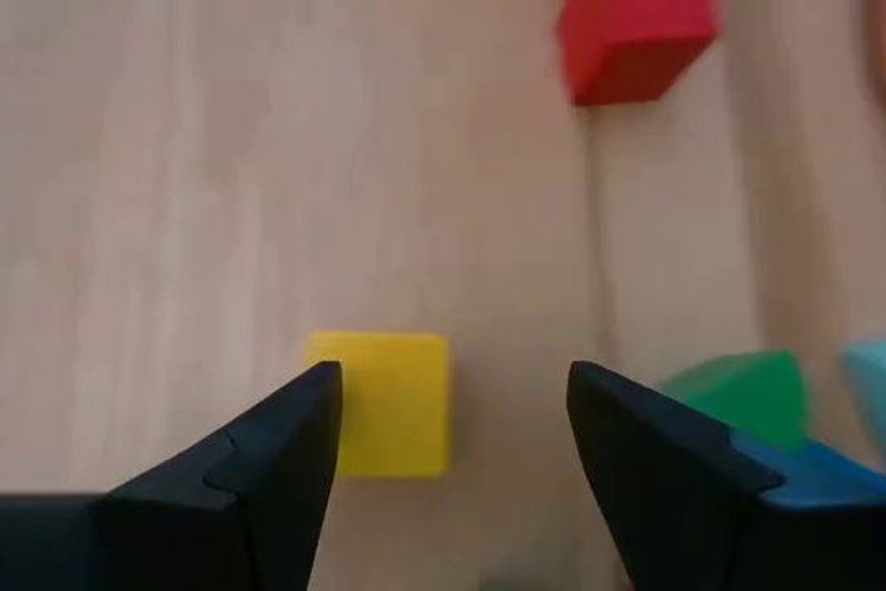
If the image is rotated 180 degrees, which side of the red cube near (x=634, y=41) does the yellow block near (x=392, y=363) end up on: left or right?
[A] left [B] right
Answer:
B
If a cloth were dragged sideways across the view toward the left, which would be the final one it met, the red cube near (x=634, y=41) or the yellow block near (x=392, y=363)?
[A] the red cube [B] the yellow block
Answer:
B
